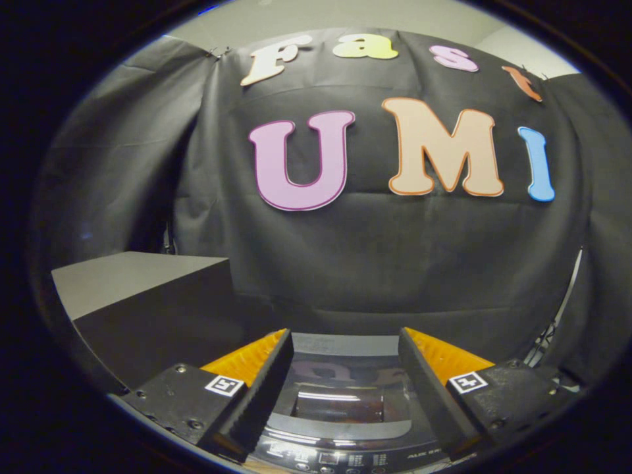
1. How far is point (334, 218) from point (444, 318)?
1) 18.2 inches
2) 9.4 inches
1) 18.2 inches
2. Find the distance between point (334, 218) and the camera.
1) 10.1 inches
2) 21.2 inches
2) 21.2 inches
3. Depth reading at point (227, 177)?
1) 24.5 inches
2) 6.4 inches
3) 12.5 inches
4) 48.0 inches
1) 24.5 inches
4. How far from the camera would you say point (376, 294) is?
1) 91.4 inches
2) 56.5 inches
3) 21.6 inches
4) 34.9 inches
3) 21.6 inches
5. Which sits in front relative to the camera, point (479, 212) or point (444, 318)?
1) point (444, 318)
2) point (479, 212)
2) point (479, 212)
